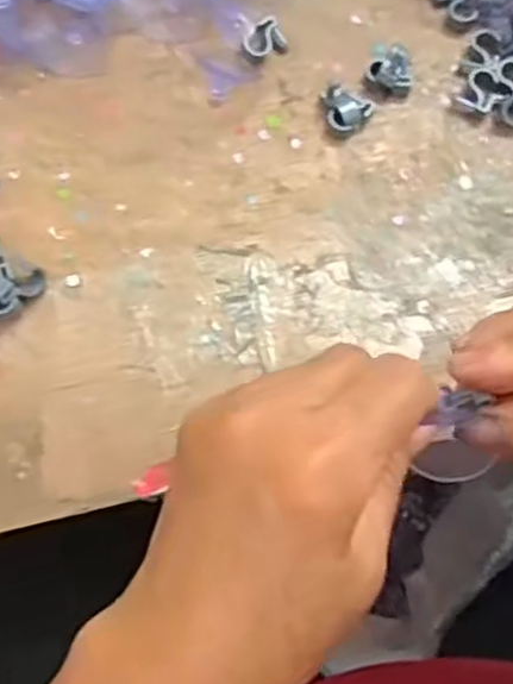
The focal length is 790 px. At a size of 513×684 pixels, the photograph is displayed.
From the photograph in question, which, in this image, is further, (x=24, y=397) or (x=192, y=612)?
(x=24, y=397)

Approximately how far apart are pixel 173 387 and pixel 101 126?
0.482ft

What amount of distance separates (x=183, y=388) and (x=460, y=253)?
15.1 centimetres

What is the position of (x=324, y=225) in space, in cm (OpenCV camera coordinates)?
(3.4, -5.9, 39.1)

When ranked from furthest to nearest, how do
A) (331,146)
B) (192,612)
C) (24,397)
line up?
(331,146), (24,397), (192,612)

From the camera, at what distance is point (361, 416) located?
0.709 ft

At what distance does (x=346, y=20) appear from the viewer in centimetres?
42.5

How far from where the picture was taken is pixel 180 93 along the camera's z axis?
0.41 meters

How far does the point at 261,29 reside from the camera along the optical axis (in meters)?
0.41

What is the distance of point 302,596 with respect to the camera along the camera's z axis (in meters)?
0.21

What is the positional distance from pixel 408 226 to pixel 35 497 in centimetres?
21.8

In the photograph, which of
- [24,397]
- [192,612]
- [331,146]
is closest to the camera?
[192,612]

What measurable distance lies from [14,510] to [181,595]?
158mm

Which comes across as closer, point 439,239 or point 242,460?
point 242,460

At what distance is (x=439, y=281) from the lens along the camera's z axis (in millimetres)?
385

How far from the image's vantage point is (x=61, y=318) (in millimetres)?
377

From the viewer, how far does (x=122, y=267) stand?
383 millimetres

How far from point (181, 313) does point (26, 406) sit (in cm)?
8.3

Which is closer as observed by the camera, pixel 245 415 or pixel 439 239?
pixel 245 415

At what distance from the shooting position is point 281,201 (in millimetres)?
393

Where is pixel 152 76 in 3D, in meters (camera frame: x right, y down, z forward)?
(-0.056, -0.144, 0.414)

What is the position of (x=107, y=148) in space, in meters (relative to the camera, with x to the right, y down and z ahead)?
(-0.078, -0.102, 0.403)

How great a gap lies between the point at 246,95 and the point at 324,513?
0.879 ft
